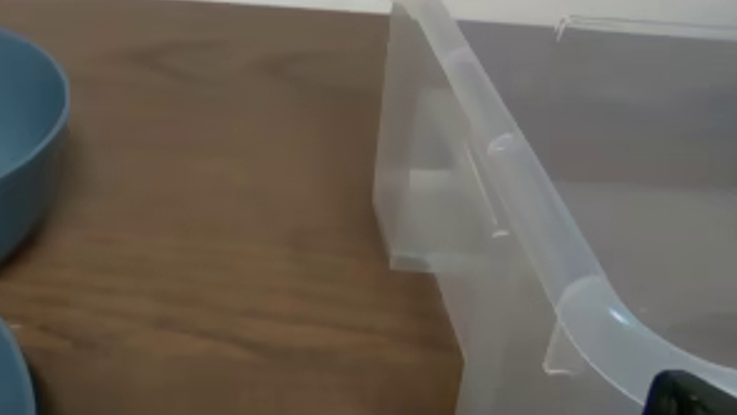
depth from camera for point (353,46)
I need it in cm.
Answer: 58.1 centimetres or so.
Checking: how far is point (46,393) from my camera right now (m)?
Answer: 0.294 metres or so.
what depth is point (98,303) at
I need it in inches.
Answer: Maybe 13.2 inches.
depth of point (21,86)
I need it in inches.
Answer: I'd estimate 14.5 inches.
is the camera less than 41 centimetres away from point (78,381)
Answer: yes
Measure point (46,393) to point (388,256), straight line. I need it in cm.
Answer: About 17.1 centimetres.
